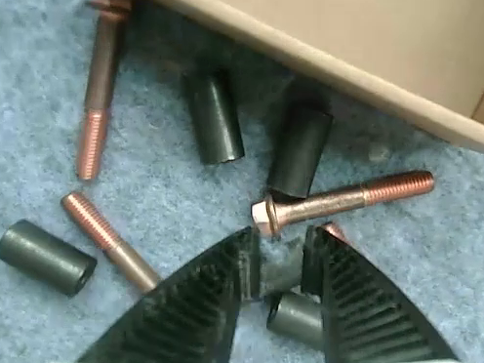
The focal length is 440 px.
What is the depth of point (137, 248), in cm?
18.7
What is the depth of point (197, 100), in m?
0.167
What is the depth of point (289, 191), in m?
0.168
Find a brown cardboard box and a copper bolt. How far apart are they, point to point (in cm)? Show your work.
Brown cardboard box: at (450, 23), depth ≈ 17.5 cm
Copper bolt: at (269, 214), depth ≈ 17.5 cm
Offset across the image ≈ 10.4 cm
Depth offset = 17.5 - 17.5 = 0.0 cm
Total distance = √(offset across the image² + depth offset²) = √(10.4² + 0.0²) = 10.4 cm
